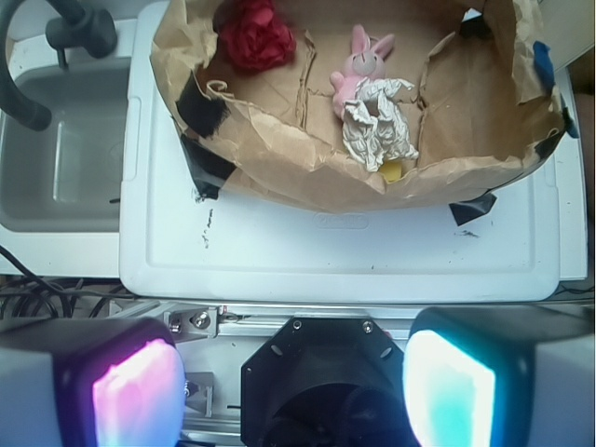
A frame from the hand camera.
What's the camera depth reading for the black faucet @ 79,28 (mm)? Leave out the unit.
273
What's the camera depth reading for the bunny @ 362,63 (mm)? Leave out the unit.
240
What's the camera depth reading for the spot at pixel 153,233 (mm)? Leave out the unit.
280
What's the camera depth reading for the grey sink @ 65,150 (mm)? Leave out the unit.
371
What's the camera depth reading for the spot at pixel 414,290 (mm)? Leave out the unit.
266
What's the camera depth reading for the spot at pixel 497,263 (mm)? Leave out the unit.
265
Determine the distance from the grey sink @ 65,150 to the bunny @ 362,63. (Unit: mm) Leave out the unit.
364
